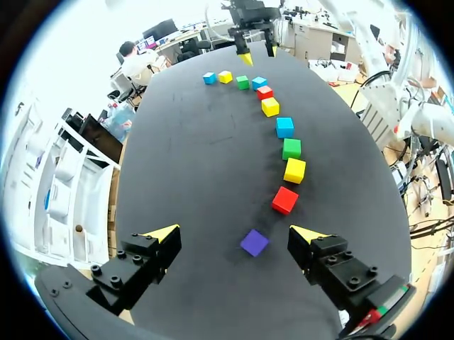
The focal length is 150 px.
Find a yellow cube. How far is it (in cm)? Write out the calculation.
Location: (295, 168)
Opposite edges: (292, 182), (298, 159)
Size in pixels = sqrt((298 - 292)**2 + (182 - 159)**2) = 24 px
Real size ~ 3.9 cm
Depth = focal length * real size / size in pixels = 150 * 3.9 / 24 = 24.4 cm
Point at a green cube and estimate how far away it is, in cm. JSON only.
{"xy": [292, 145], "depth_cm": 24.4}
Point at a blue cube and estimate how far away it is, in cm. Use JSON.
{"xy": [284, 123], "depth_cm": 26.8}
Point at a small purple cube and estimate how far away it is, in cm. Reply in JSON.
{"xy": [254, 242], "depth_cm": 19.2}
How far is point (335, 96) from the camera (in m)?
0.315
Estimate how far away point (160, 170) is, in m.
0.315
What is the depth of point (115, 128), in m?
1.500
